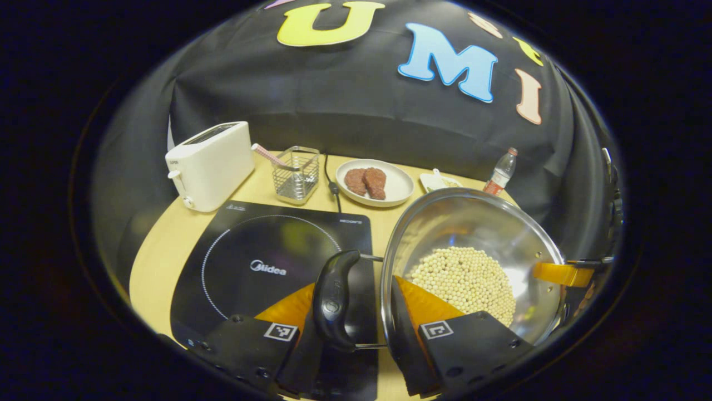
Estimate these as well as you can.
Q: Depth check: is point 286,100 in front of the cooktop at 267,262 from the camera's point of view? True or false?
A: false
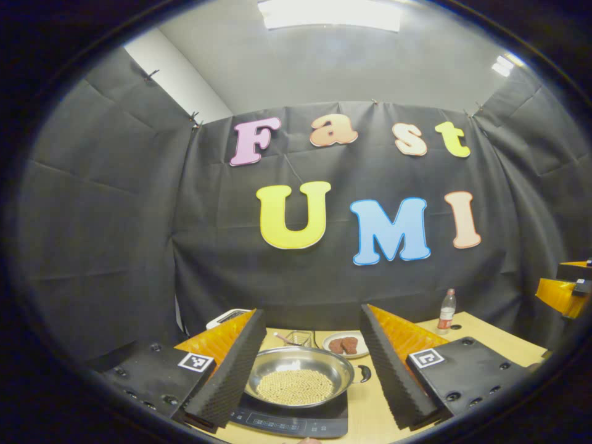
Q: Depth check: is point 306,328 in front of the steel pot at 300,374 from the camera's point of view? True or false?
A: false
